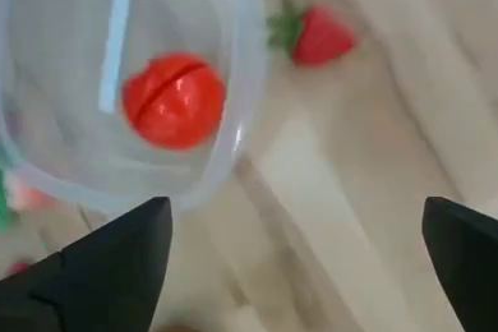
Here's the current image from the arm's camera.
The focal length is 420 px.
Prompt: With the gripper at the image centre, which of its sides is more likely to bump the red tomato located at column 174, row 96, right or left?
Response: left

Prompt: Going sideways from the left border of the picture to the red tomato located at column 174, row 96, would the path cross the small red toy strawberry located at column 310, row 35's horizontal position?
Response: no

Prompt: If a scanner read this picture from top to bottom, which of the red tomato located at column 174, row 96 or the small red toy strawberry located at column 310, row 35 would get scanned last?
Response: the red tomato

